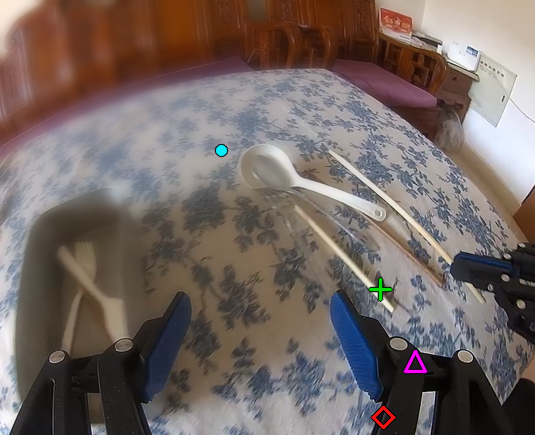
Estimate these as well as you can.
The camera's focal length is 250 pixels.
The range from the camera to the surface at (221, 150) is thirteen inches.
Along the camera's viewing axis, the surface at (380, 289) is eight inches out.
